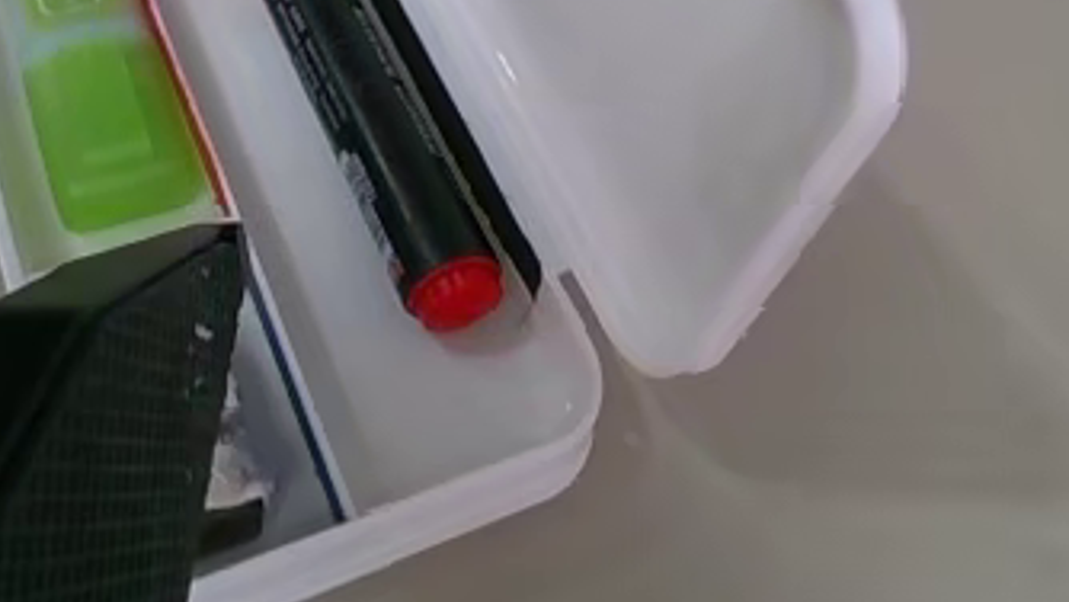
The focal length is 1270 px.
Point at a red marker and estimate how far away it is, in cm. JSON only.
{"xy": [414, 203], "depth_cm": 22.5}
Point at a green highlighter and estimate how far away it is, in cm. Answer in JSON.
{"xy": [123, 161], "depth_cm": 22.7}
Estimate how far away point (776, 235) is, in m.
0.179
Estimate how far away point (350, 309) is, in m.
0.230
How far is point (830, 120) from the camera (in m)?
0.160
